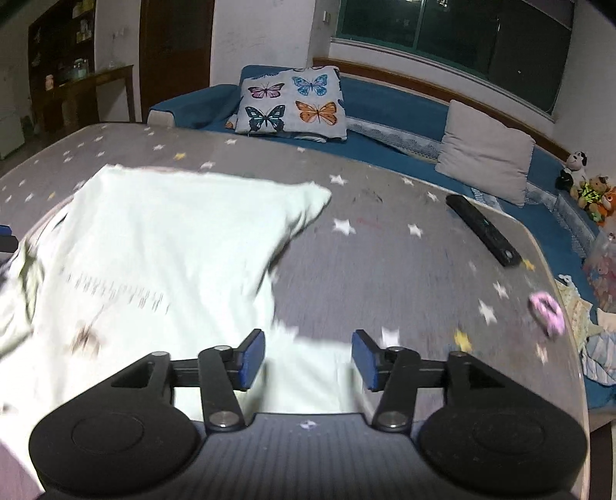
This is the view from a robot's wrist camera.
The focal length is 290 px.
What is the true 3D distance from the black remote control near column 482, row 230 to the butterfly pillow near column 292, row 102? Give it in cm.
about 136 centimeters
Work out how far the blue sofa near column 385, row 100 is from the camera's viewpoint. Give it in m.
about 1.44 meters
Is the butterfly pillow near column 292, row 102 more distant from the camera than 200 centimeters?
no
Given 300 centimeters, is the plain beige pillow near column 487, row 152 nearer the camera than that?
yes
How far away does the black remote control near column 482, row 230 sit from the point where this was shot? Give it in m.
about 0.36 meters
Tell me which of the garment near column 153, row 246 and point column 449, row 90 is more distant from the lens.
point column 449, row 90
